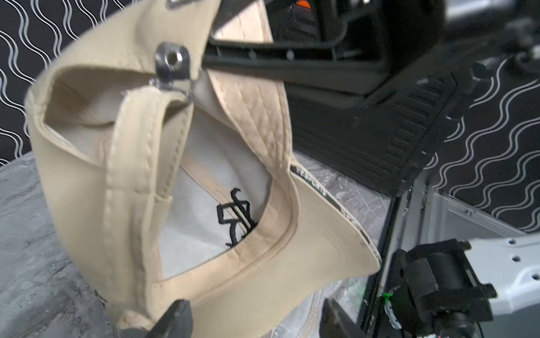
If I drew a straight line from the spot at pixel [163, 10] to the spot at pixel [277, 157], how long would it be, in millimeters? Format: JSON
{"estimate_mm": 78}
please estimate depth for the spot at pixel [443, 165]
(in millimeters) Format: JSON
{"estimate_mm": 527}
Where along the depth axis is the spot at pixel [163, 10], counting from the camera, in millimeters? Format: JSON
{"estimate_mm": 98}
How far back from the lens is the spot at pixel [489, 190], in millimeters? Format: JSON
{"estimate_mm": 507}
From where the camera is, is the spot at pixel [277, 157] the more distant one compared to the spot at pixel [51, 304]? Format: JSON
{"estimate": false}
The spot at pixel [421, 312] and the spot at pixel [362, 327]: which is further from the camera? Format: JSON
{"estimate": "spot at pixel [362, 327]"}
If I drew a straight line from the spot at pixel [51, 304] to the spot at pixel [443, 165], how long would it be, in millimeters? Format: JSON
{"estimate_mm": 723}
